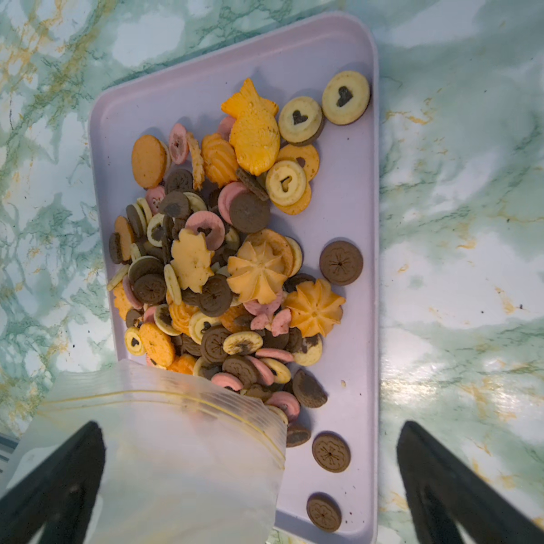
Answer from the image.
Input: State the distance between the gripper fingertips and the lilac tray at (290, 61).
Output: The gap is 228 millimeters.
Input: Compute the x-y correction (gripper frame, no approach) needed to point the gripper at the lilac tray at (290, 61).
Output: The gripper should go 32 millimeters to the right and 114 millimeters up.
